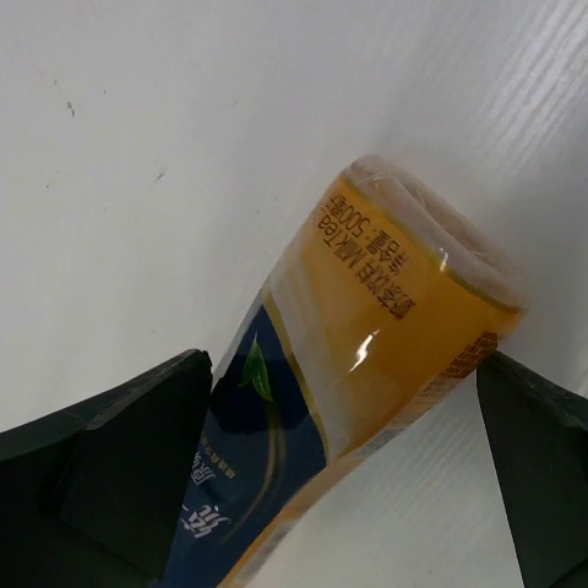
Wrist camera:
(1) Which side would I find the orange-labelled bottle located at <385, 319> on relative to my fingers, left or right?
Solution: right
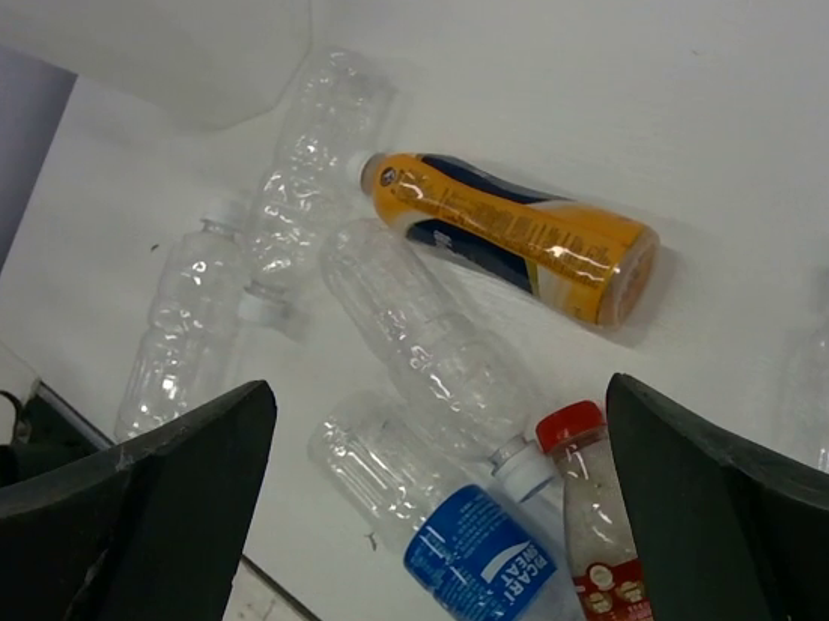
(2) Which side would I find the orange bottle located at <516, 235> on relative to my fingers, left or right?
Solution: right
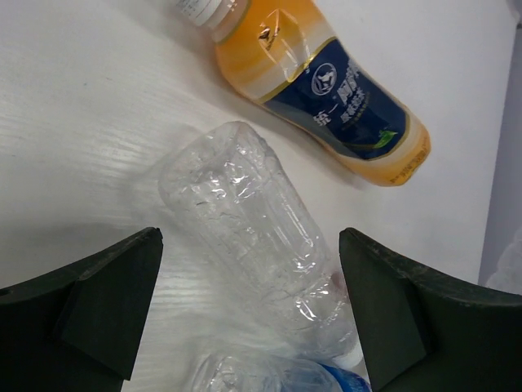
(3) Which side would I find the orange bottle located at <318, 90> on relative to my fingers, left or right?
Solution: right
